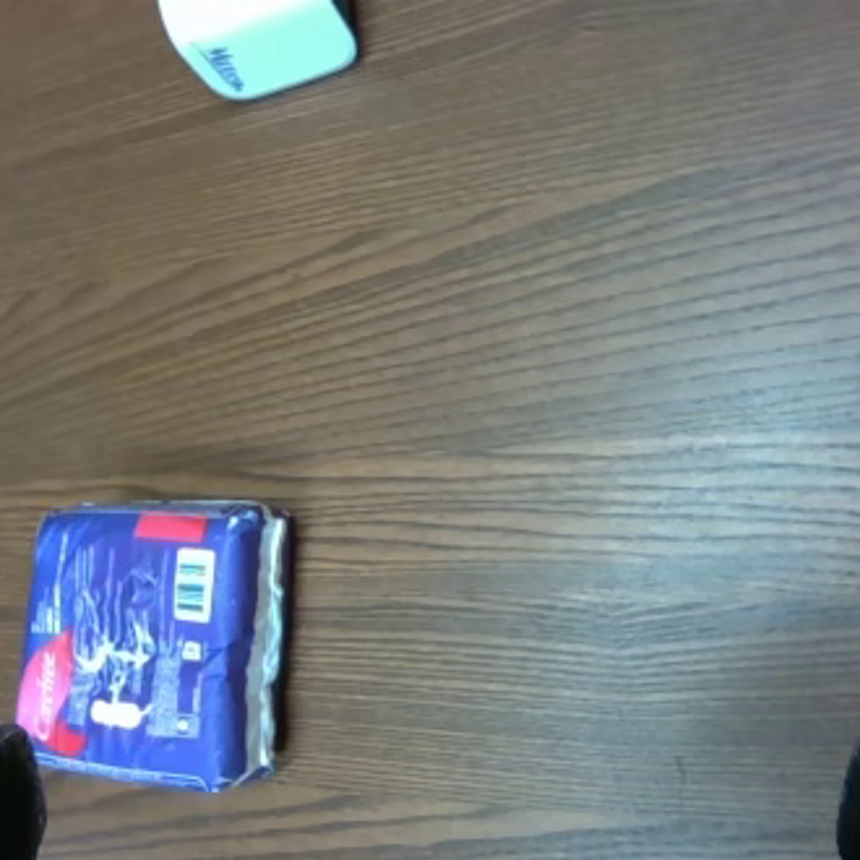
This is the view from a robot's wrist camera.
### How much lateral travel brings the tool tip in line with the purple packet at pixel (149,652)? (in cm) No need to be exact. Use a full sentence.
The lateral offset of the purple packet at pixel (149,652) from the gripper fingertips is 14 cm to the left.

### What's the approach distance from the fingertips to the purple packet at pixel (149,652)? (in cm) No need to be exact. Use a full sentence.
Looking down the gripper's axis, the fingertips are behind the purple packet at pixel (149,652) by 25 cm.

